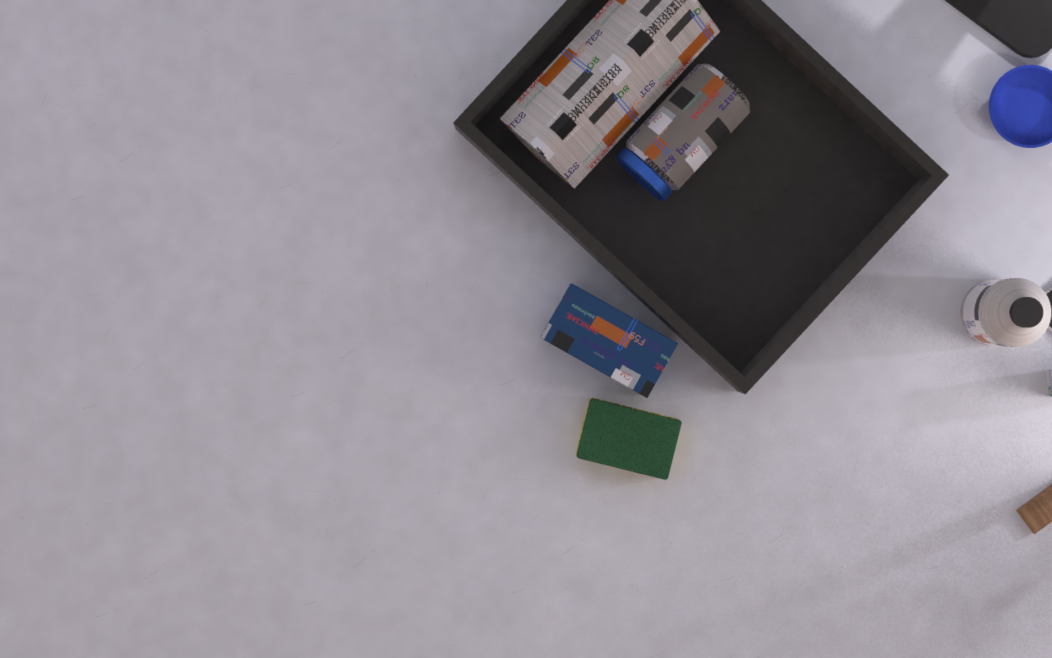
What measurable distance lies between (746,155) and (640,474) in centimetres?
34.8

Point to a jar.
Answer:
(684,131)

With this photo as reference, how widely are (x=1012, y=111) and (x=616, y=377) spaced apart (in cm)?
50.0

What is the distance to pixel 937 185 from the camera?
6.755 feet

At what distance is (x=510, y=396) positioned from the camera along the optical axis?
7.006 feet

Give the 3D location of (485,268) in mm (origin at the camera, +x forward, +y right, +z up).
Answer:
(2135, -42, 63)

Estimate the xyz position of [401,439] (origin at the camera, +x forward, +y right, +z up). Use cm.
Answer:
(213.6, -12.9, -11.5)

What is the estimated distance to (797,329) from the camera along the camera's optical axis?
2060 mm

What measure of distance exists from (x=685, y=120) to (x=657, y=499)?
0.394 metres

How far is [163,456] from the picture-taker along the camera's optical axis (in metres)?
2.136

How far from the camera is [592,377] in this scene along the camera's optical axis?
84.07 inches

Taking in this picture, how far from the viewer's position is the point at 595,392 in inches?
84.07

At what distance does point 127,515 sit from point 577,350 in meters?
0.502

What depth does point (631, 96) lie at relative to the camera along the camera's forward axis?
2061 millimetres

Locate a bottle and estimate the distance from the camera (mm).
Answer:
(1006, 312), 2005 mm

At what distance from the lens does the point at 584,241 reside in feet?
6.757
